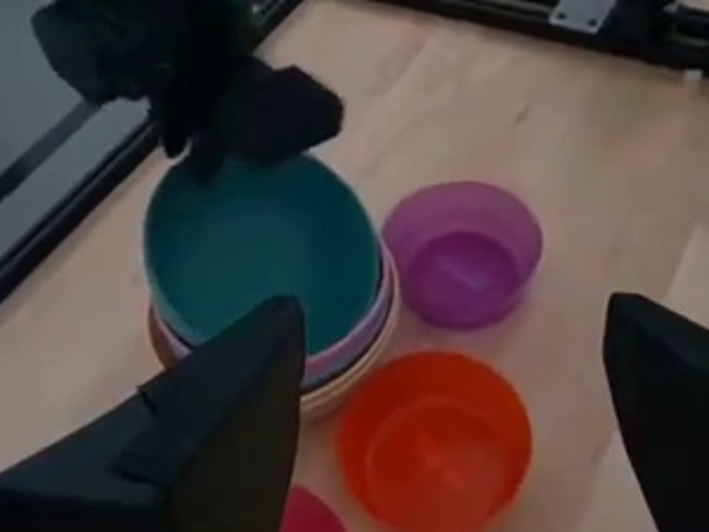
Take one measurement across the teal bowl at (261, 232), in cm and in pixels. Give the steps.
Real span ≈ 13.9 cm
Edges: (145, 255), (379, 255)
Span in the image = 379 - 145 = 234 px
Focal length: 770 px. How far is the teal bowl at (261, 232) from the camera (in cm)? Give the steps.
Distance = focal length · real span / span in the image = 770 · 13.9 / 234 = 45.7 cm
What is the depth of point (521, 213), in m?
0.576
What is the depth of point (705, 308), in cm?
54.0
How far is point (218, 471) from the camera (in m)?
0.070
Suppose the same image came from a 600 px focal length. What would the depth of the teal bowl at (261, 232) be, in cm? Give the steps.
Distance = focal length · real span / span in the image = 600 · 13.9 / 234 = 35.6 cm
